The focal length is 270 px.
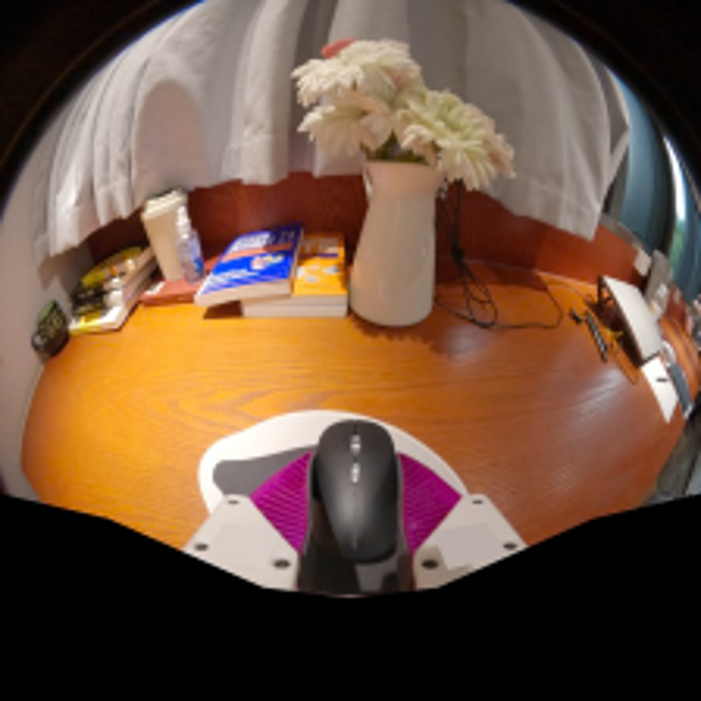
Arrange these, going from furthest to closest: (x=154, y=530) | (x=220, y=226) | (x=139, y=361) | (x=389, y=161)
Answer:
(x=220, y=226)
(x=139, y=361)
(x=389, y=161)
(x=154, y=530)

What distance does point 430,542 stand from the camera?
0.070 m

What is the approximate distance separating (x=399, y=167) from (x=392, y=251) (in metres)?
0.109

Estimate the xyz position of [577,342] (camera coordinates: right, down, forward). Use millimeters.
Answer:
(424, -13, 378)

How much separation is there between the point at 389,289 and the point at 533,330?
0.269m

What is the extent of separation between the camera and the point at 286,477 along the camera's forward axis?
0.393 ft

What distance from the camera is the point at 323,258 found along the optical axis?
43.0cm

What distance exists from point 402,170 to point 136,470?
42.9 cm

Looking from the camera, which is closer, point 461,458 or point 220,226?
point 461,458

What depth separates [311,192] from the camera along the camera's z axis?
44.6cm

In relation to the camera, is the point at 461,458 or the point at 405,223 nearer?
the point at 461,458

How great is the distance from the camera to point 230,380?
300 mm

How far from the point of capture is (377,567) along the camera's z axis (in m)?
0.169

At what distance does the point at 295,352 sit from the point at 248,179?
0.244 meters

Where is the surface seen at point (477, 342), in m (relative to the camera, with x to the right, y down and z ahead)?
(0.179, -0.010, 0.362)

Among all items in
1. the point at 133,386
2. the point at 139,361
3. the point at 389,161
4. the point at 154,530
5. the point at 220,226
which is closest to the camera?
the point at 154,530

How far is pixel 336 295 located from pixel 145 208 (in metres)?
0.357

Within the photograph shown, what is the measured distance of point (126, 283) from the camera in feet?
1.164

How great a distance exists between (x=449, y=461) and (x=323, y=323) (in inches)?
9.41

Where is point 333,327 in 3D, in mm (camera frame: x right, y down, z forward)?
(-24, -31, 371)

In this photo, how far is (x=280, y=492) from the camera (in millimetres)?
105

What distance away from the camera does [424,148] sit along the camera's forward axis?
0.584ft
